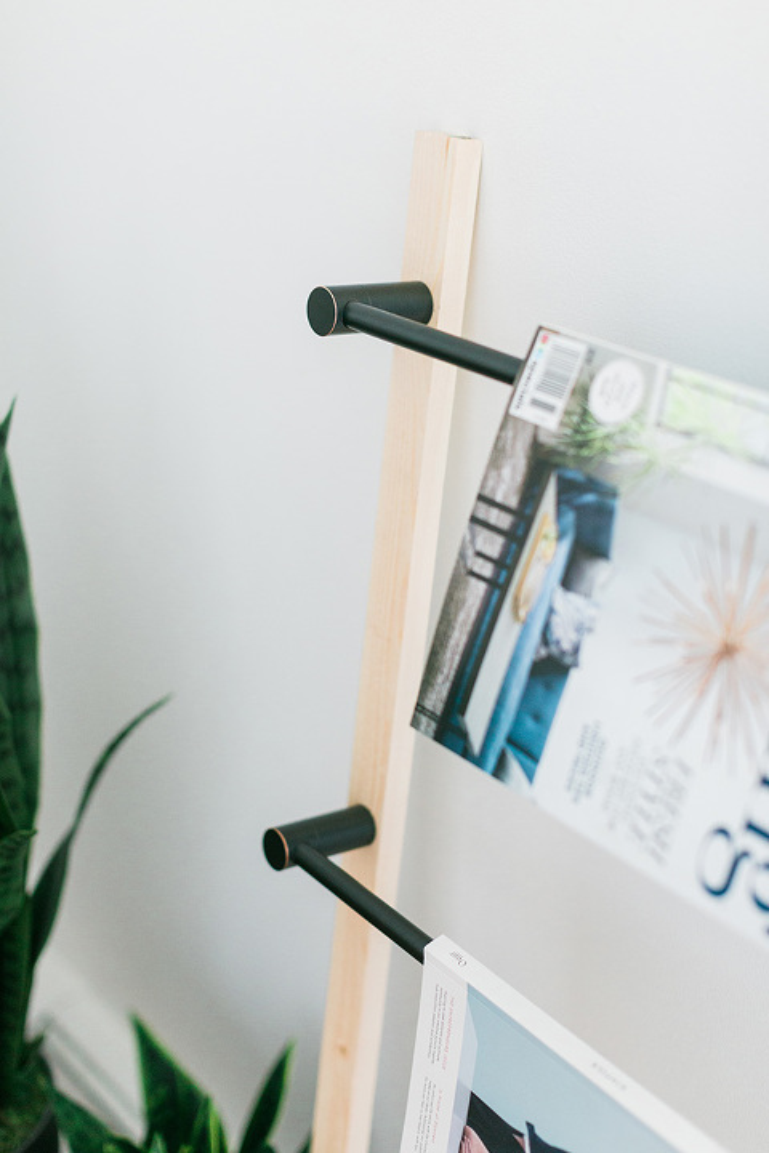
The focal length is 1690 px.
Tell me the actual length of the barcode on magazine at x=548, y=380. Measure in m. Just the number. 0.046
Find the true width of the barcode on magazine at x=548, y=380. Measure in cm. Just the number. 2.6
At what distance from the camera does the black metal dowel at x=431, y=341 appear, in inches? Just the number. 36.3
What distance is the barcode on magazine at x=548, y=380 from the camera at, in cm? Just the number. 83.5
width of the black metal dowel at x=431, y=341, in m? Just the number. 0.015
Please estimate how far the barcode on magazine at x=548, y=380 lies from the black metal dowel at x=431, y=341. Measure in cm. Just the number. 10.9
